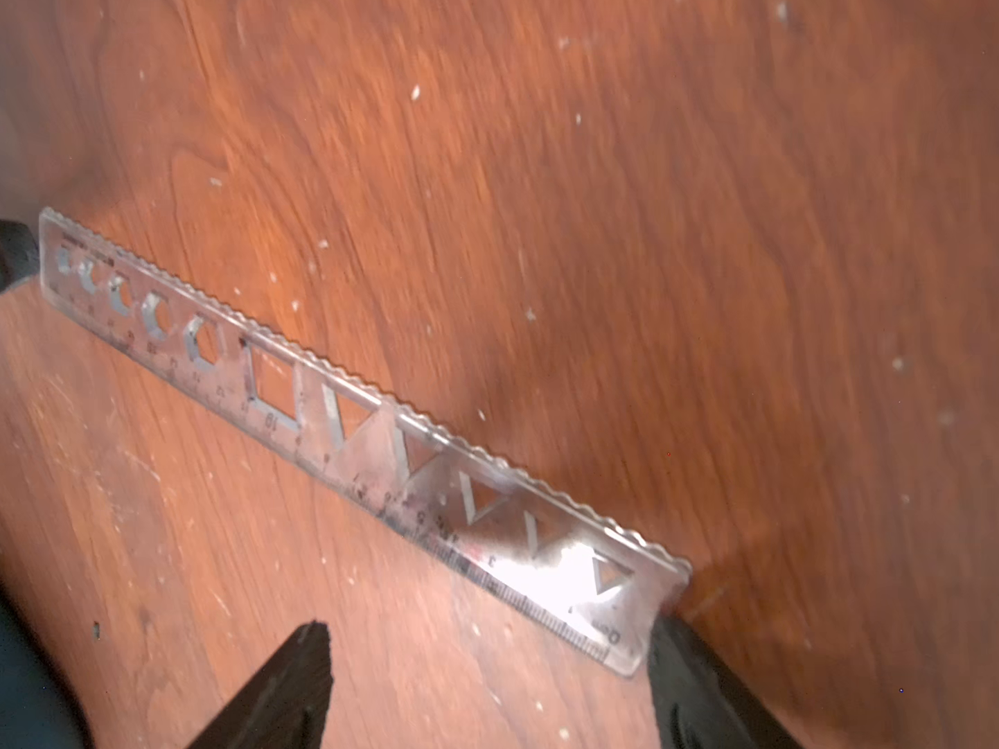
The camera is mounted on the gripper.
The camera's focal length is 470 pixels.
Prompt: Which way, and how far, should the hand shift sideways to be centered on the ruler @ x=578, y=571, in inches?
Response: right 0.6 in

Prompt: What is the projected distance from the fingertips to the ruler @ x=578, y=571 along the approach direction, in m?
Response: about 0.009 m

